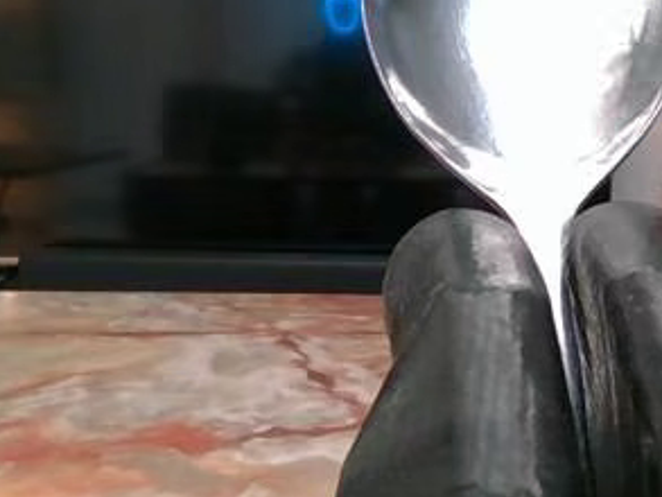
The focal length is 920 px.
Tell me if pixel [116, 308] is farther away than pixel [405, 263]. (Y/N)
Y
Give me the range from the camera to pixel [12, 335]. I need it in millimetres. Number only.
830
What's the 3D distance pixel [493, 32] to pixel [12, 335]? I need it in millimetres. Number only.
785
